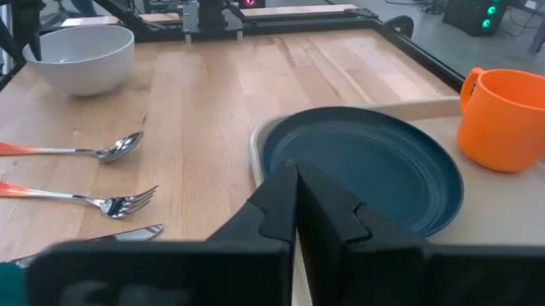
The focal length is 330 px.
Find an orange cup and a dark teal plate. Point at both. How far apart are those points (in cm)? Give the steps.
Orange cup: pixel (517, 118), depth ~ 32.7 cm
Dark teal plate: pixel (369, 169), depth ~ 35.4 cm
Gap in the image plane ~ 15.0 cm
Depth gap = 35.4 - 32.7 = 2.7 cm
Total distance = sqrt(gap in the image plane**2 + depth gap**2) = sqrt(15.0**2 + 2.7**2) = 15.2 cm
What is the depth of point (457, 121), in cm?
45.2
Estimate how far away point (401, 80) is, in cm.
54.7
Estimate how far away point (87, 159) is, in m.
0.386
